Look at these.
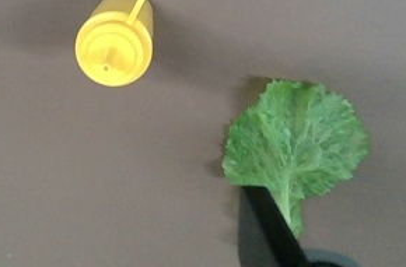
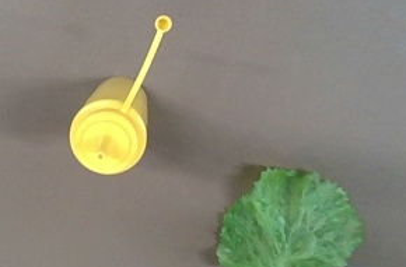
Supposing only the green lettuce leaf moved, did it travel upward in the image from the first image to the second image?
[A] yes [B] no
B
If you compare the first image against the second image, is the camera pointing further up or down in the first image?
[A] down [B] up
A
